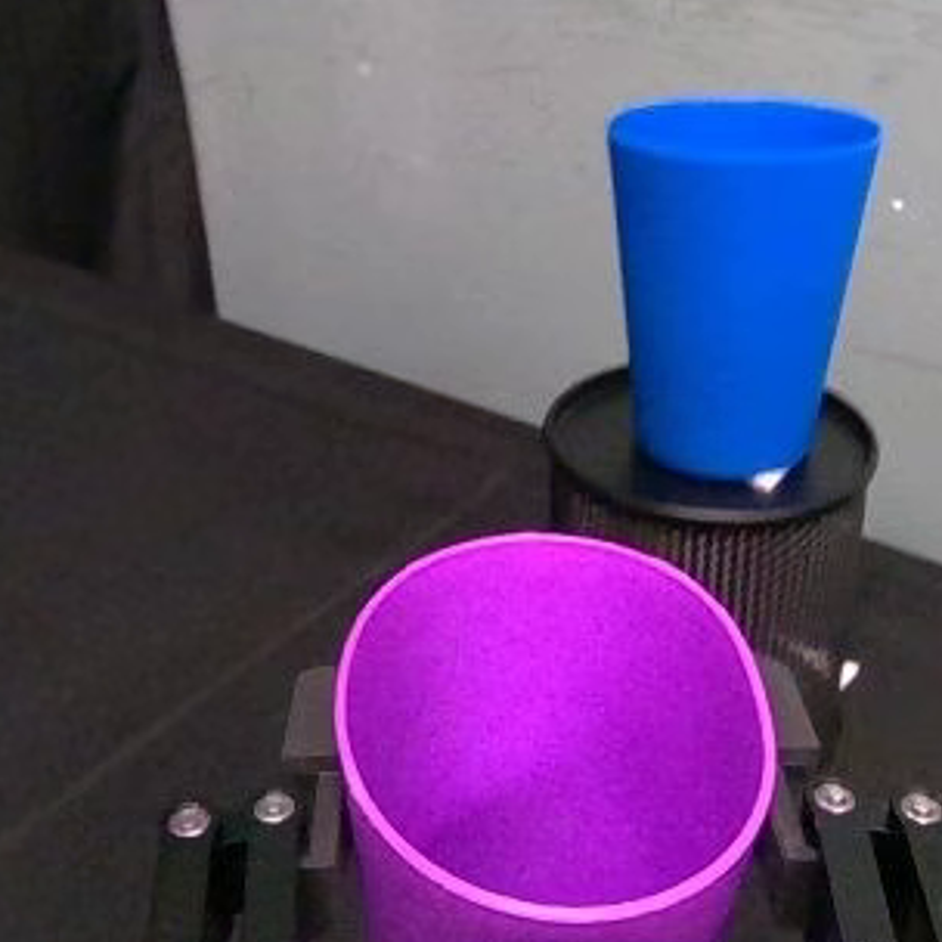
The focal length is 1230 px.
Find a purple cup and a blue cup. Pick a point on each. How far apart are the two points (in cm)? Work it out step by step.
Purple cup: pixel (556, 723), depth ≈ 17.3 cm
Blue cup: pixel (742, 196), depth ≈ 26.3 cm
Offset in the image plane ≈ 9.6 cm
Depth offset = 26.3 - 17.3 = 9.0 cm
Total distance = sqrt(offset in the image plane^2 + depth offset^2) = sqrt(9.6^2 + 9.0^2) = 13.2 cm
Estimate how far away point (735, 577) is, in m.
0.287
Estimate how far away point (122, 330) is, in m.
0.637
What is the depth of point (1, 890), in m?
0.303
